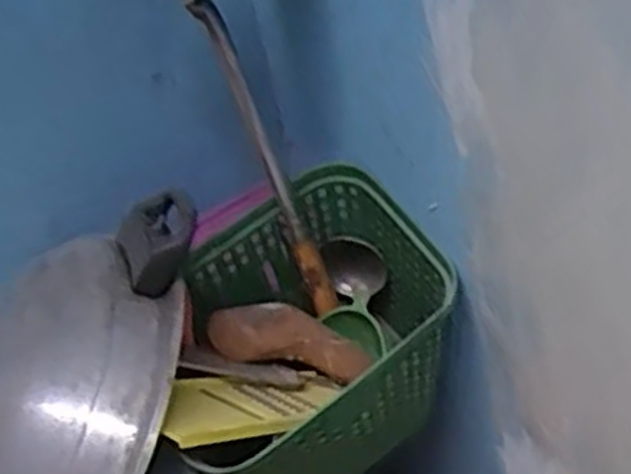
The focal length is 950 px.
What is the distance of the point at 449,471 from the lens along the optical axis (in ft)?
3.402

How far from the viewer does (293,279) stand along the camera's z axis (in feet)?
2.666

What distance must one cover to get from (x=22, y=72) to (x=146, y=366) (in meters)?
0.297

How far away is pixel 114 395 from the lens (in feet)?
1.932

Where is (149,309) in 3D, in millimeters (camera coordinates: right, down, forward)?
(-107, 48, 633)

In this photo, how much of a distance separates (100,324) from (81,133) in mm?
277

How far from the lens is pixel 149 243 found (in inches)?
24.89

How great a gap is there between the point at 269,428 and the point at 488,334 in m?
0.173

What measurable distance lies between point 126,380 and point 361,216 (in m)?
0.258

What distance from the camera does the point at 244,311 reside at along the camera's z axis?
2.380 ft

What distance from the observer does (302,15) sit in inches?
31.69

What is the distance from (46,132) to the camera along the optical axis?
83.9 cm

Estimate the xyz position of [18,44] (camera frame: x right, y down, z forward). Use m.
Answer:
(-0.221, -0.143, 0.762)

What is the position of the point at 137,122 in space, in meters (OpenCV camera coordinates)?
(-0.155, -0.100, 0.879)

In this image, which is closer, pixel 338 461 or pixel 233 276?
pixel 233 276

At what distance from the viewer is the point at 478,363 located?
71.3 cm

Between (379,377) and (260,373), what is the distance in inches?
4.00

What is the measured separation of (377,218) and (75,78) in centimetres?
27.4

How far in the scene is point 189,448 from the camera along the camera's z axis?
1.921 ft
